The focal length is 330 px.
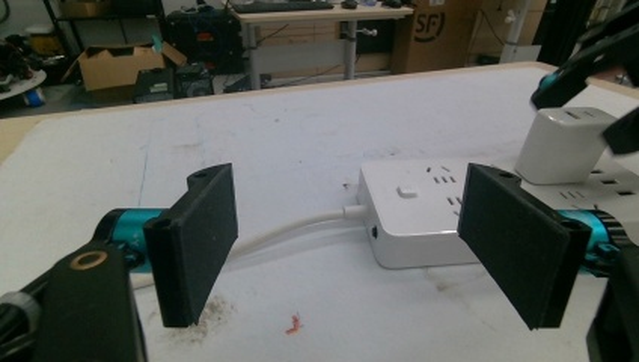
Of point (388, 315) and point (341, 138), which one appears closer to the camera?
point (388, 315)

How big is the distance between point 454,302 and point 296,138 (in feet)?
0.768

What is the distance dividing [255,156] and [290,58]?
5.628 feet

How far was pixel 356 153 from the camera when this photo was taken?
338 millimetres

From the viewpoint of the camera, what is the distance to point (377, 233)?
212 millimetres

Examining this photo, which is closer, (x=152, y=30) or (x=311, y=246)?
(x=311, y=246)

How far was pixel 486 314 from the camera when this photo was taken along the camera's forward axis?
18.6 cm

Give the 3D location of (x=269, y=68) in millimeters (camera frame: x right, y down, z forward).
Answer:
(-293, -647, 1882)

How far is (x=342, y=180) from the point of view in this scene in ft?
0.974

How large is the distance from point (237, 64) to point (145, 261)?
9.344 feet

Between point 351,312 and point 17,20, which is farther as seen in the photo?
point 17,20

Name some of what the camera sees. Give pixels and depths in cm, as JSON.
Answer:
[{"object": "strip", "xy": [421, 219], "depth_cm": 20.9}, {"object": "tiny red fleck", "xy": [296, 323], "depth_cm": 18.2}]

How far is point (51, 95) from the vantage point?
2350 millimetres

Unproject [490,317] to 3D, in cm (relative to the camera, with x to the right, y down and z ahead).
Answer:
(9.7, 7.8, 18.5)

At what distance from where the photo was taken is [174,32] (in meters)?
2.464

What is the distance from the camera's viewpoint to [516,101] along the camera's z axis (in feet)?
1.506

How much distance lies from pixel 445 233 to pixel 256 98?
1.120 ft

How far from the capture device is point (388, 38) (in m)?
2.617
